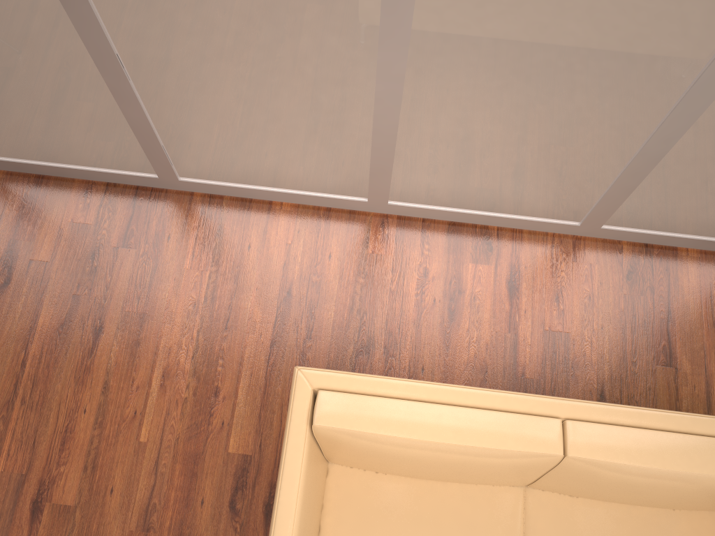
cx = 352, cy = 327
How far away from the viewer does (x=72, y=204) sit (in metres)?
3.08

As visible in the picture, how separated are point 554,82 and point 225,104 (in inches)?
47.7

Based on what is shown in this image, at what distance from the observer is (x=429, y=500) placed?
2291 mm

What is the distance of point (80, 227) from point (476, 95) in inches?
79.3

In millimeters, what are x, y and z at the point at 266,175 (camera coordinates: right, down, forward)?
(-401, -706, 2856)

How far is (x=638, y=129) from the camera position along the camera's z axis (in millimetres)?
2227

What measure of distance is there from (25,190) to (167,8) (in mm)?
1603

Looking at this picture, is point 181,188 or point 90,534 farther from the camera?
point 181,188

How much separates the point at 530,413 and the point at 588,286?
1228mm

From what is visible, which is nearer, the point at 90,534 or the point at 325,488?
the point at 325,488

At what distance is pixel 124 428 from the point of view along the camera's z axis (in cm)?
276

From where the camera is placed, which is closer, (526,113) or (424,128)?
(526,113)

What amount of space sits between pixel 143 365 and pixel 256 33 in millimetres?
1556

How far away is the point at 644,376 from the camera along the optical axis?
2.86 m

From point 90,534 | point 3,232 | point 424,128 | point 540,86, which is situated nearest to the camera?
point 540,86

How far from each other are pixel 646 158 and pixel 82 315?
8.33 ft

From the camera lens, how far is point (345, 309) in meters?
2.94

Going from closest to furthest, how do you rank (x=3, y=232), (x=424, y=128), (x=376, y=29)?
(x=376, y=29) → (x=424, y=128) → (x=3, y=232)

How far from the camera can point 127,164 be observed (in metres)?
2.91

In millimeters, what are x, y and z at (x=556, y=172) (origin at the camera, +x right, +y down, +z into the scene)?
(844, -642, 2550)

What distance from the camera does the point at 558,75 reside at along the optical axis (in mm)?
2014

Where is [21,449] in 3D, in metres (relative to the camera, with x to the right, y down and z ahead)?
(-1.47, 0.54, 2.73)

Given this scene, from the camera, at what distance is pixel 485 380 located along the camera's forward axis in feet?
9.33
